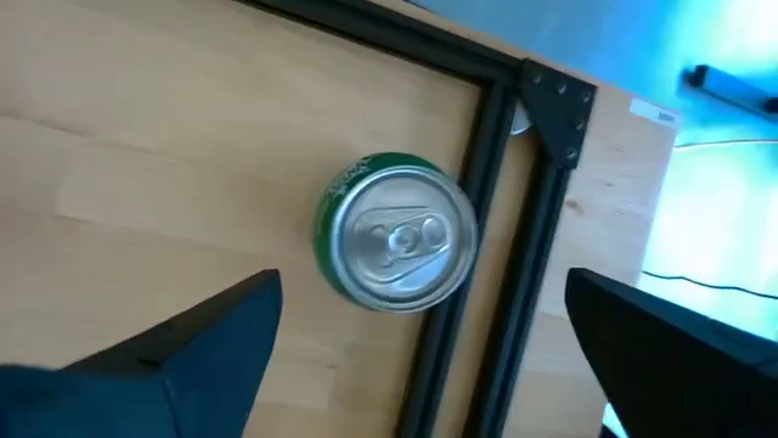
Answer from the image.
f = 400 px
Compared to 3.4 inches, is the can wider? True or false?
False.
